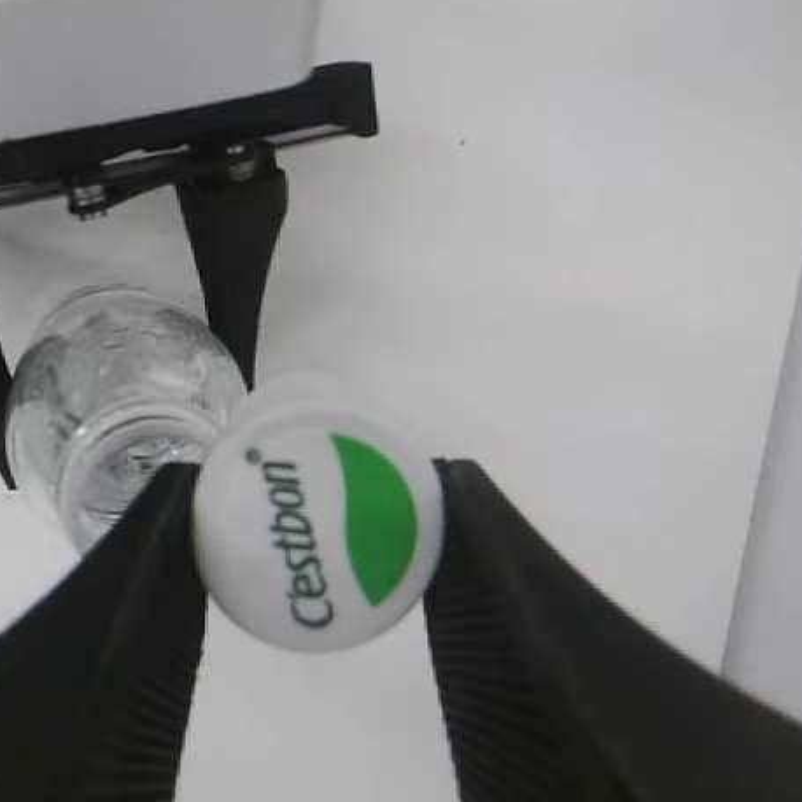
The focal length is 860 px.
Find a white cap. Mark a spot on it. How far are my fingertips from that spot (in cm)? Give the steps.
Where the fingertips would meet: pixel (319, 530), depth ≈ 12.1 cm
White cap: pixel (317, 536), depth ≈ 10.3 cm
Forward = object depth - fingertip depth = 10.3 - 12.1 = -1.8 cm
Right of the fingertips ≈ 0.0 cm
Down from the fingertips ≈ -0.3 cm
Total distance = √(forward² + right² + down²) = √((-1.8)² + 0.0² + (-0.3)²) = 1.8 cm
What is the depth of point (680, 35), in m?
0.371
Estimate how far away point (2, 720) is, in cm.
6.5
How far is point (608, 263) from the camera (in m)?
0.367
